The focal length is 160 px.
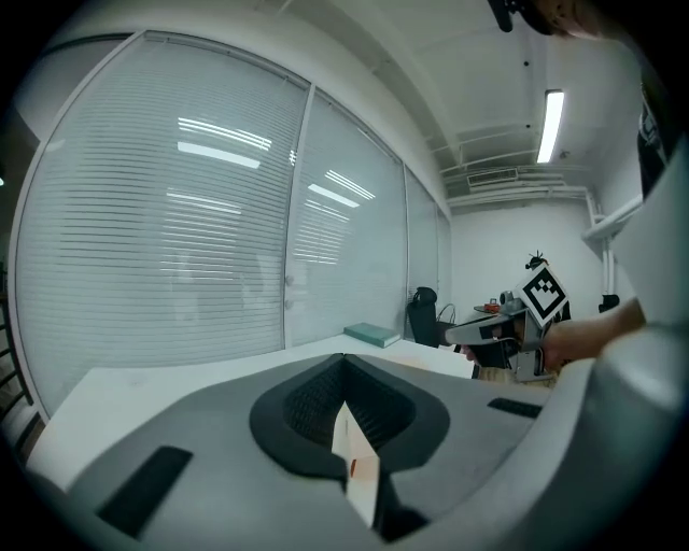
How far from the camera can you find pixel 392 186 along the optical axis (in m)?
1.260

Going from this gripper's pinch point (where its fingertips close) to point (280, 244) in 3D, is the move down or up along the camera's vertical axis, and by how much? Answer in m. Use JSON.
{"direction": "up", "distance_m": 0.177}

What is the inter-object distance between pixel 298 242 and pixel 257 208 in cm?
21.8

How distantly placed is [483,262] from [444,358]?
10.612 feet

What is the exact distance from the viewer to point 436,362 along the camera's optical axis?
523 mm

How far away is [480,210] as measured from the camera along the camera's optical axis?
106.17 inches

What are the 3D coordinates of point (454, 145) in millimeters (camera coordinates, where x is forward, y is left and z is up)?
(1961, -1863, 2172)

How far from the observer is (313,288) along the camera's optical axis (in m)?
0.734

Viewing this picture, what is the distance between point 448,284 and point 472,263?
29.49 inches

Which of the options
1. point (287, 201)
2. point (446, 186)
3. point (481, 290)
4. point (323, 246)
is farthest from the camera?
point (446, 186)

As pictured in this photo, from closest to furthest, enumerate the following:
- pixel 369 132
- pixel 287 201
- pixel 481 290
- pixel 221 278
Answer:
pixel 221 278 < pixel 287 201 < pixel 369 132 < pixel 481 290

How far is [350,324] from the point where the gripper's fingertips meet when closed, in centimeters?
81.8

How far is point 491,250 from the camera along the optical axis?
254.0 centimetres

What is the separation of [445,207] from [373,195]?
2.488m

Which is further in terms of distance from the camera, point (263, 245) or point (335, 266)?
point (335, 266)

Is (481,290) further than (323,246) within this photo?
Yes

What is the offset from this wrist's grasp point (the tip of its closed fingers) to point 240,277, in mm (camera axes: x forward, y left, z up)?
(402, 363, 49)

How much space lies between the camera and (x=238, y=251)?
0.506 m

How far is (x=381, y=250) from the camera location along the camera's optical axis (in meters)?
1.120

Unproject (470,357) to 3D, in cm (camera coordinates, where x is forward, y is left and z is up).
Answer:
(21.8, -21.8, -14.0)

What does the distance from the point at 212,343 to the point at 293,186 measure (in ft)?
2.204

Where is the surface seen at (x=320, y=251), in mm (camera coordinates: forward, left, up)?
(762, 108, 116)

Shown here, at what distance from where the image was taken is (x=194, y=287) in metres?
0.404

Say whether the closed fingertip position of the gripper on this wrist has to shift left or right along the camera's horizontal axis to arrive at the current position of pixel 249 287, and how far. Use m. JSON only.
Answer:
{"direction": "left", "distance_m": 0.342}

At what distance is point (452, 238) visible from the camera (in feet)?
10.115

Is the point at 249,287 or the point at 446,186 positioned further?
the point at 446,186

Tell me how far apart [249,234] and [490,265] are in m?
3.795
